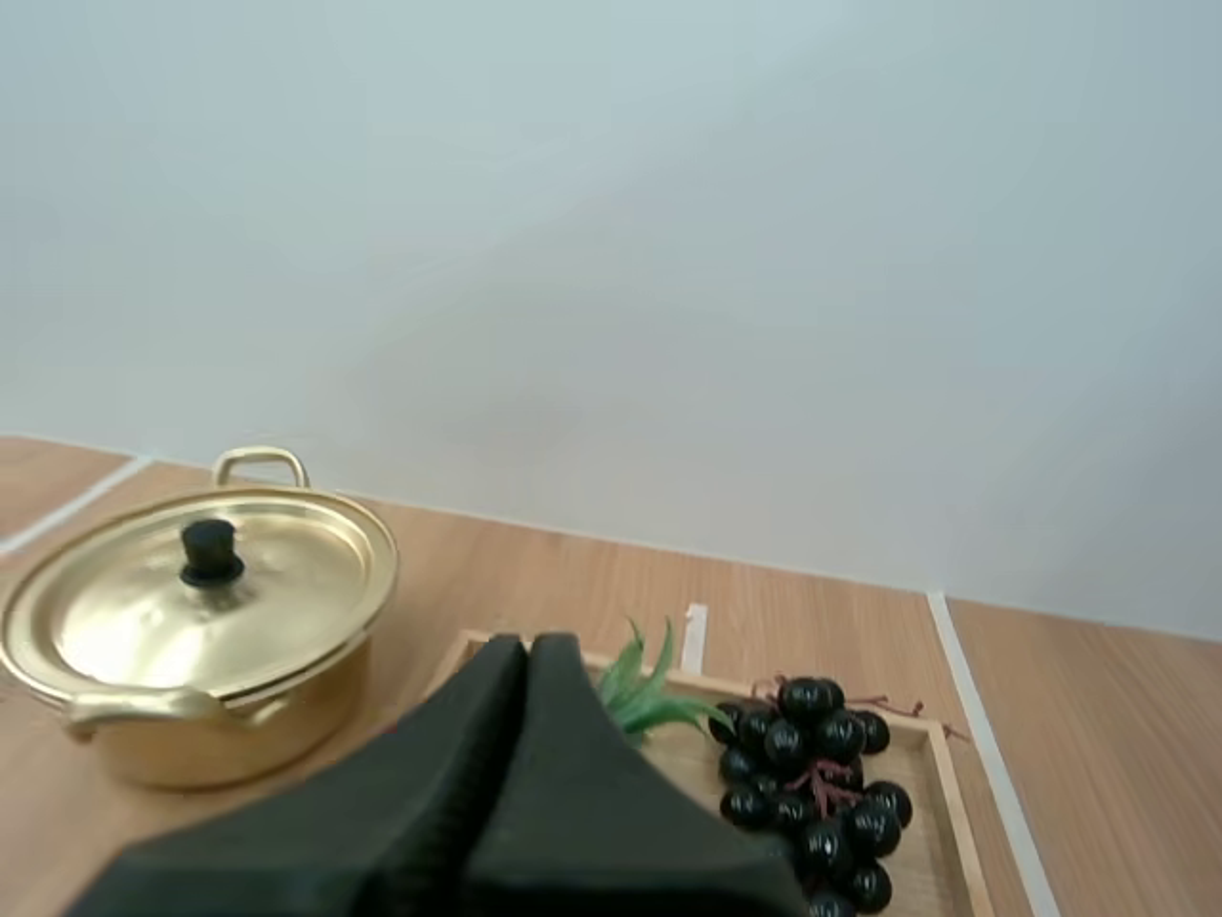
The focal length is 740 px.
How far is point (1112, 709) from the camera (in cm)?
43.4
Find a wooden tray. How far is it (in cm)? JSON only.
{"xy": [936, 864], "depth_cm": 32.7}
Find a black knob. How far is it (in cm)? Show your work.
Pixel: (214, 564)
Edges: (210, 520), (213, 584)
Size in pixels = √((213 - 210)² + (584 - 520)²) = 64 px
True size ≈ 3.1 cm
Distance = focal length · true size / size in pixels = 740 · 3.1 / 64 = 35.8 cm
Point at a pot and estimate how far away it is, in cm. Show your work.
Pixel: (193, 635)
Edges: (63, 718), (388, 533)
Size in pixels = √((388 - 63)² + (718 - 533)²) = 374 px
True size ≈ 16.5 cm
Distance = focal length · true size / size in pixels = 740 · 16.5 / 374 = 32.6 cm
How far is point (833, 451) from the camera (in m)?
0.489
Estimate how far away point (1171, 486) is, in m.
0.462
